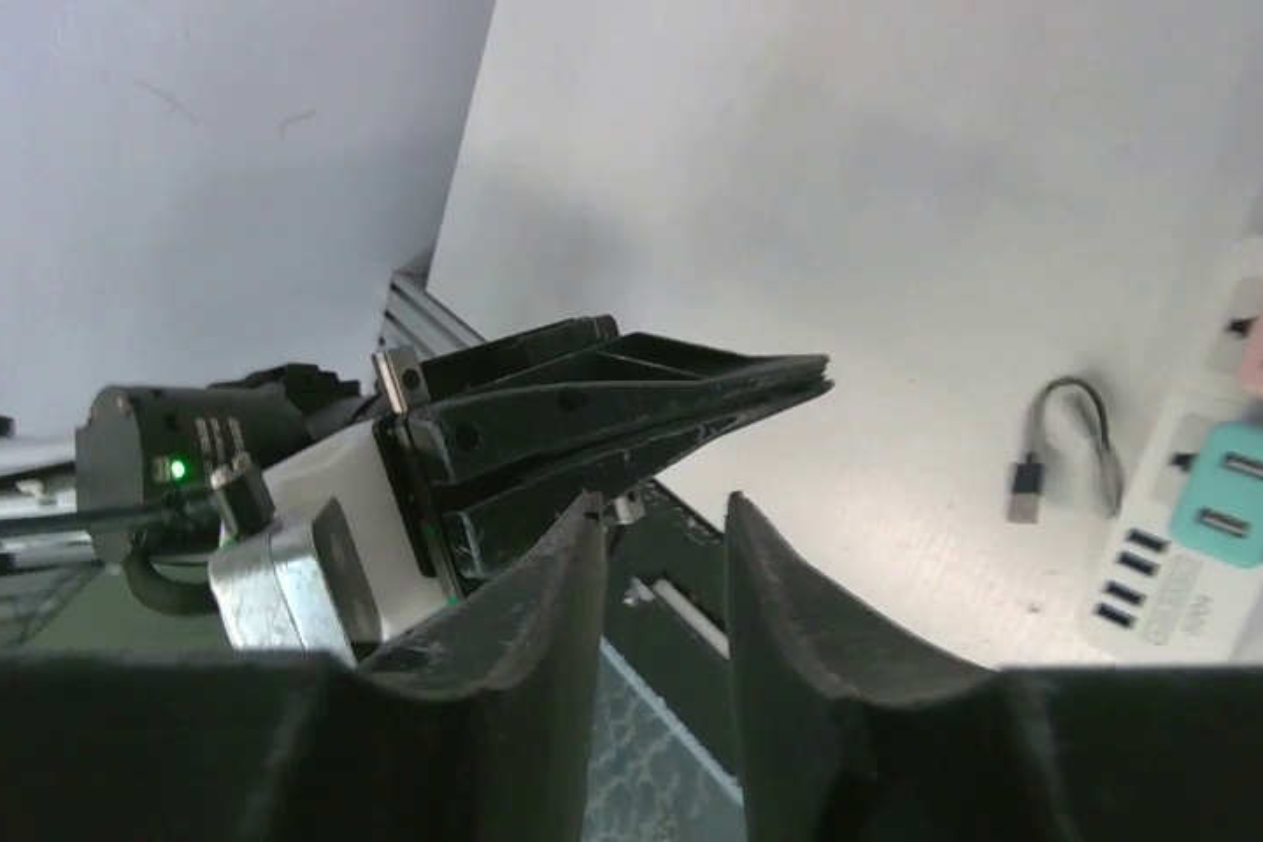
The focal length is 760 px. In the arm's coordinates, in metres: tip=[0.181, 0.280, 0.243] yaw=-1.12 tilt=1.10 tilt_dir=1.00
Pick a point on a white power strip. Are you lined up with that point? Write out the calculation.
White power strip: pixel (1170, 600)
Where the gripper would land if lowered straight down: (1075, 448)
Gap right in the picture ≈ 0.042 m
Gap up in the picture ≈ -0.051 m
Picture right, in the arm's axes = (cos(yaw), sin(yaw)) = (cos(-1.12), sin(-1.12)) = (0.436, -0.900)
Picture up, in the arm's axes = (-sin(yaw), cos(yaw)) = (0.900, 0.436)
Move = gap right × picture right + gap up × picture up = 0.042 × (0.436, -0.900) + (-0.051) × (0.900, 0.436) = (-0.028, -0.060) m
Target = tip + move = (0.181, 0.280) + (-0.028, -0.060) = (0.153, 0.220) m
Length of the move = √((-0.028)² + (-0.060)²) = 0.066 m
Lined up (within 0.02 m)? 0.066 ≥ 0.02, so no
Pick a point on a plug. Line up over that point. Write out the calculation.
Plug: pixel (1253, 472)
Where the gripper would land if lowered straight down: (1075, 448)
Gap right in the picture ≈ 0.071 m
Gap up in the picture ≈ 0.000 m
Picture right, in the arm's axes = (cos(yaw), sin(yaw)) = (cos(-1.12), sin(-1.12)) = (0.436, -0.900)
Picture up, in the arm's axes = (-sin(yaw), cos(yaw)) = (0.900, 0.436)
Move = gap right × picture right + gap up × picture up = 0.071 × (0.436, -0.900) + 0.000 × (0.900, 0.436) = (0.031, -0.064) m
Target = tip + move = (0.181, 0.280) + (0.031, -0.064) = (0.212, 0.216) m
Length of the move = √(0.031² + (-0.064)²) = 0.071 m
Lined up to begin with (within 0.02 m)? 0.071 ≥ 0.02, so no
